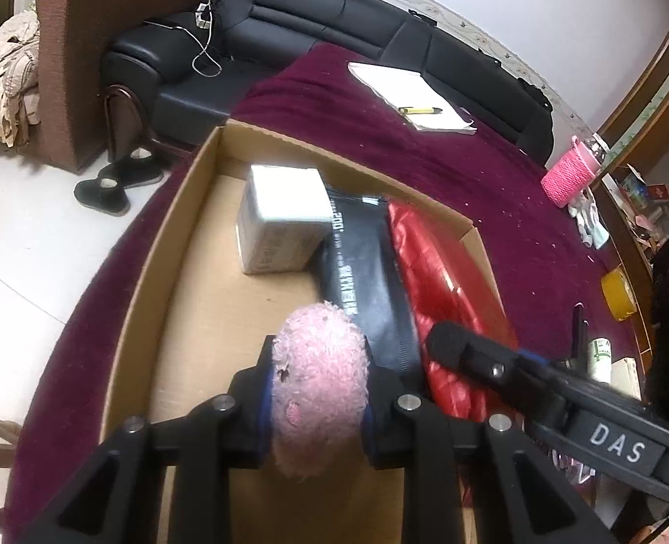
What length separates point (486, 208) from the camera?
0.331 meters

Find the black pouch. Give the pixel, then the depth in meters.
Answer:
[361,272], 0.137 meters

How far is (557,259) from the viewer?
36.8 cm

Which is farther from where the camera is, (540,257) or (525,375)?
(540,257)

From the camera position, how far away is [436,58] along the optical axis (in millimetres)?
1050

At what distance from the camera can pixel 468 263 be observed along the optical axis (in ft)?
0.519

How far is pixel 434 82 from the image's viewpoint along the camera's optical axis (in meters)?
1.119

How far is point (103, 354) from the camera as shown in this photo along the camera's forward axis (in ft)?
0.354

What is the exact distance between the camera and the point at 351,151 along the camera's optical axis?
26.7cm

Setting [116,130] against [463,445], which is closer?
[463,445]

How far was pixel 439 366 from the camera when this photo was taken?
0.396ft

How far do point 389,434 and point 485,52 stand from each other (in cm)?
176.3

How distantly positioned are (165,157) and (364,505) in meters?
1.223

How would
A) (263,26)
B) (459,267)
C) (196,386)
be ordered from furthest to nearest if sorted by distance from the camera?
(263,26), (459,267), (196,386)

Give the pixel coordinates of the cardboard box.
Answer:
[139,278]

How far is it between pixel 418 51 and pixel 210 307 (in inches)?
54.92

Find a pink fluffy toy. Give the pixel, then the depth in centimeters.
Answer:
(322, 376), 8.7 centimeters

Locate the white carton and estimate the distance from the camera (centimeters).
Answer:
[279,224], 12.4 centimeters

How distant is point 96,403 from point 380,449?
4.83 inches

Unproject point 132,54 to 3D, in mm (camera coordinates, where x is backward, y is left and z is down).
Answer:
(-643, 666, -729)

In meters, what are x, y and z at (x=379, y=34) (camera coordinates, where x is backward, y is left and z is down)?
(-0.987, -0.211, -1.007)
